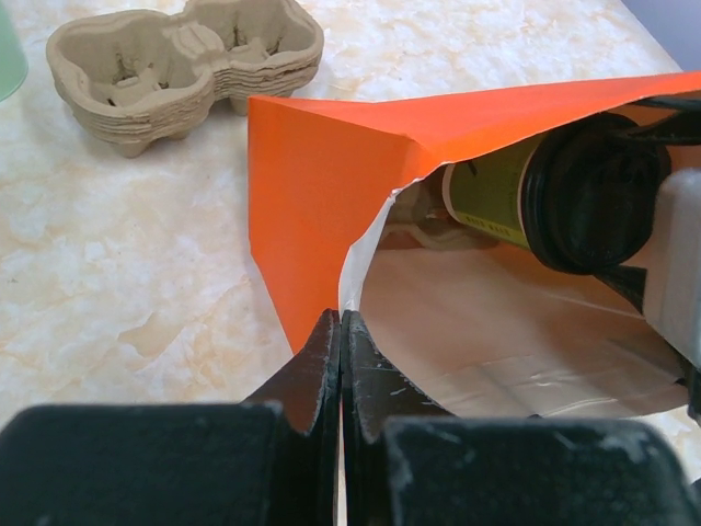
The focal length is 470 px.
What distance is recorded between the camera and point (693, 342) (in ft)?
0.328

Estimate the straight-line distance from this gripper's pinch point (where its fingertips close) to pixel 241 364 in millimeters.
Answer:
207

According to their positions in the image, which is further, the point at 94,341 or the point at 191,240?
the point at 191,240

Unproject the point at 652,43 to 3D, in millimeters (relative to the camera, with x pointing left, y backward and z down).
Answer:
(-454, -714, -331)

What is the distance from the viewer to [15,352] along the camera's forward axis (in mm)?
301

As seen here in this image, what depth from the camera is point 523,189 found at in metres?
0.251

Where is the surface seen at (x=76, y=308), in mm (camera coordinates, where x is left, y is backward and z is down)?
(191, -323, 32)

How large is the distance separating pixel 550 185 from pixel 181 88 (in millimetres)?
296

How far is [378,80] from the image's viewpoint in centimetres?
51.5

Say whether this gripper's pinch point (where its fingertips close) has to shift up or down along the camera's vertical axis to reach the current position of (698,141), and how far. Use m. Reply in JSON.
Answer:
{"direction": "up", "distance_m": 0.064}

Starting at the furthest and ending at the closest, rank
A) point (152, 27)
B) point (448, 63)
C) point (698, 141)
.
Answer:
point (448, 63), point (152, 27), point (698, 141)

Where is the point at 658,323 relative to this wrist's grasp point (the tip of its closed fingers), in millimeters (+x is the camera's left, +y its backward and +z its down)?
(-78, 34, -5)

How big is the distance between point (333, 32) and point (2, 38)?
1.046 feet

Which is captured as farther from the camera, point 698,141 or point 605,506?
point 698,141

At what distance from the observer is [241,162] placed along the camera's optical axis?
0.417m

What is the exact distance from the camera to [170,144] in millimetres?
407

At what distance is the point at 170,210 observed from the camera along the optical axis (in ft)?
1.237

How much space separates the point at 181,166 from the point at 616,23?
2.260 ft

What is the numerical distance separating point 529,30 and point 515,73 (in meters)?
0.108

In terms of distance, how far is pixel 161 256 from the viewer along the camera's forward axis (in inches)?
14.05

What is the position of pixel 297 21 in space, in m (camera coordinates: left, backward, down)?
(0.048, -0.418, -0.215)

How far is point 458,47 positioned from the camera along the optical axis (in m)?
0.582

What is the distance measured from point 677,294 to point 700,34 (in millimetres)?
854

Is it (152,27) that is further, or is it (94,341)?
(152,27)

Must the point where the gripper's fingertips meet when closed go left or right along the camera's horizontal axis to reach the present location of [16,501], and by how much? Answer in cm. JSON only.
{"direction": "left", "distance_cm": 1.8}

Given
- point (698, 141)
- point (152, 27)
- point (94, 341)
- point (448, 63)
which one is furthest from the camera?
point (448, 63)
